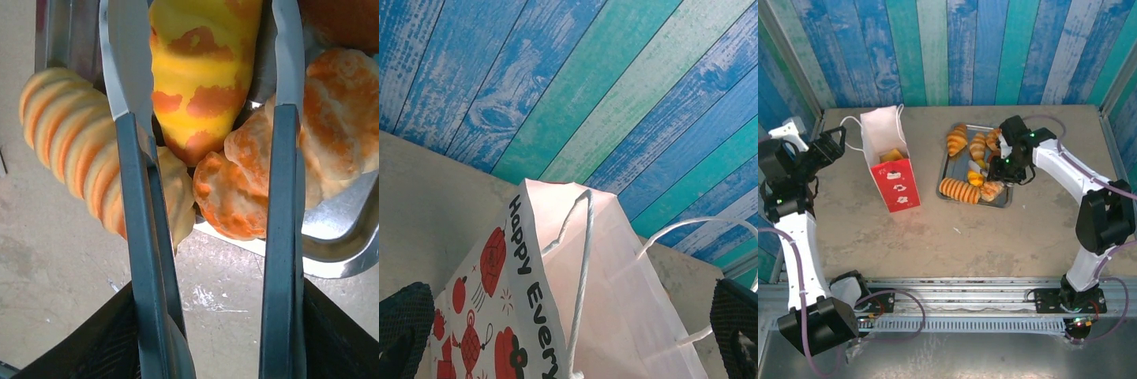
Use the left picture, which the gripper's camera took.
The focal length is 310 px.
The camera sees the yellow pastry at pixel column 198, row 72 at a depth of 15.1 centimeters.
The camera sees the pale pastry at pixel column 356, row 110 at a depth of 12.7 centimeters.
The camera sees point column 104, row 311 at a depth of 7.3 centimeters.
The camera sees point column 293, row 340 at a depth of 7.3 centimeters.
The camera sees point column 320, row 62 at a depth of 13.6 centimeters.
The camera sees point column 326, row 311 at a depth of 6.7 centimeters.
